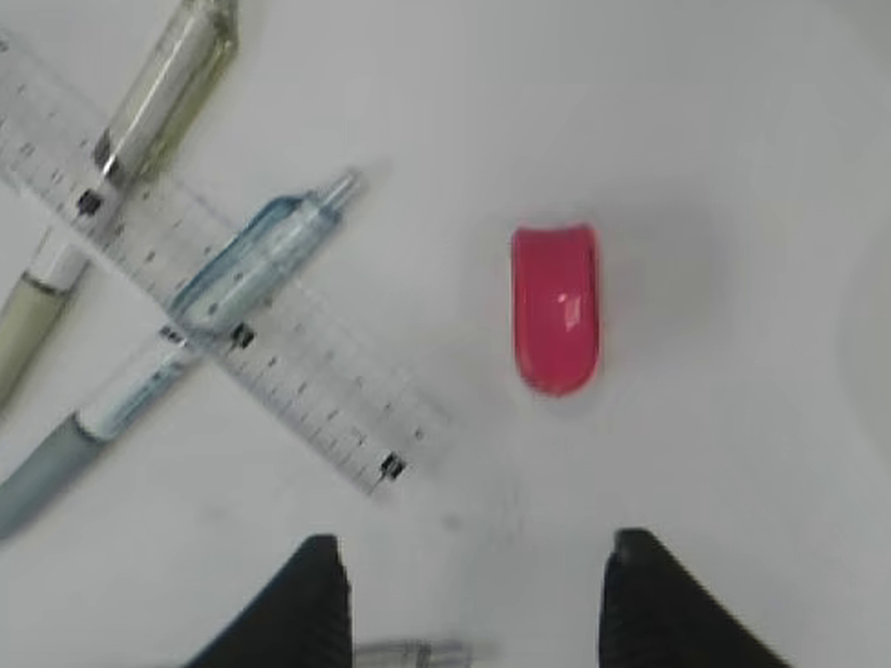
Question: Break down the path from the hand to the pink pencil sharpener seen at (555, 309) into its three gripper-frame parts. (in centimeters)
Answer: 2.0 centimeters right, 0.4 centimeters up and 8.4 centimeters forward

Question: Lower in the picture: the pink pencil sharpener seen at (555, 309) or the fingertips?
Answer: the fingertips

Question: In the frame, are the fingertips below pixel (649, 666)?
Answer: no

